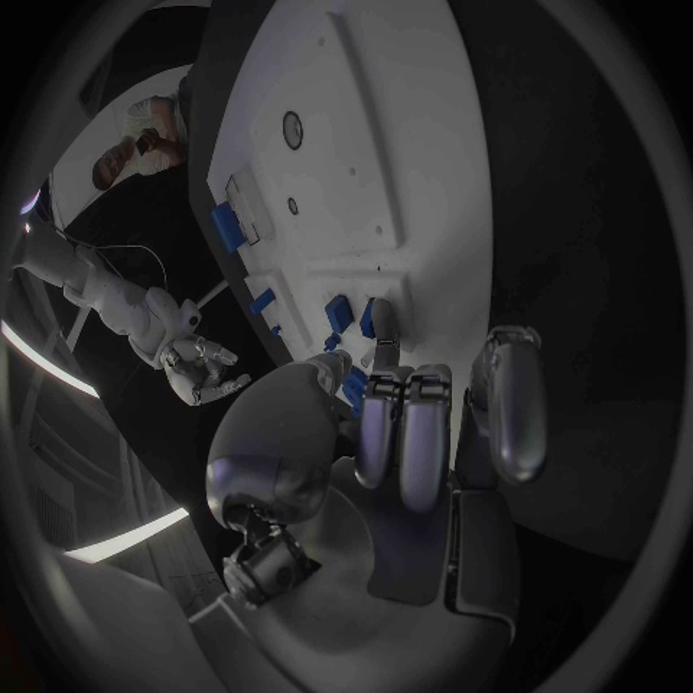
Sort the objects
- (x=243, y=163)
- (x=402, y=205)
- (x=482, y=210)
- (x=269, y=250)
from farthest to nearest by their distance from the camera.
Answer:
(x=269, y=250)
(x=243, y=163)
(x=402, y=205)
(x=482, y=210)

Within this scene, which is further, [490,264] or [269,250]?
[269,250]

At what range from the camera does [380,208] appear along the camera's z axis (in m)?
0.096

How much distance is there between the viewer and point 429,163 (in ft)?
0.237

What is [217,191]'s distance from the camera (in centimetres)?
24.0

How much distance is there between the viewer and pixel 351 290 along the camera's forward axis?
15.3 centimetres

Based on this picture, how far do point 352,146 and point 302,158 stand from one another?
4.5 centimetres

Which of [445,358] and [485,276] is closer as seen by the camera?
[485,276]

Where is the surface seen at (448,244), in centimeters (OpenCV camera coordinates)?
(5.1, -4.3, 9.0)

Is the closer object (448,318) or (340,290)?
(448,318)

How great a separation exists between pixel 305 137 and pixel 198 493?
75.06 inches

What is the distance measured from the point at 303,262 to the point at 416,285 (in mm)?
120

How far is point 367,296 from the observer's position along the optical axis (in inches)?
5.63

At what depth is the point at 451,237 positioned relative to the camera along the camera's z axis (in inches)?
3.41

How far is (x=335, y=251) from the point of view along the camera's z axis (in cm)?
13.9

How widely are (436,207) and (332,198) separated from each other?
65 mm

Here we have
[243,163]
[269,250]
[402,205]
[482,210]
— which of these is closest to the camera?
[482,210]

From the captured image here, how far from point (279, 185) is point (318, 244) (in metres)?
0.055

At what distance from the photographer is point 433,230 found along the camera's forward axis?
91mm

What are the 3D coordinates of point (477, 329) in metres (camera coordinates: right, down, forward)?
(0.076, -0.008, 0.102)

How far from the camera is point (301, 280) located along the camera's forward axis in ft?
0.687

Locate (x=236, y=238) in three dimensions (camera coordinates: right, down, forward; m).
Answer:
(-0.165, -0.126, 0.240)

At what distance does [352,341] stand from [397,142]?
0.499 ft
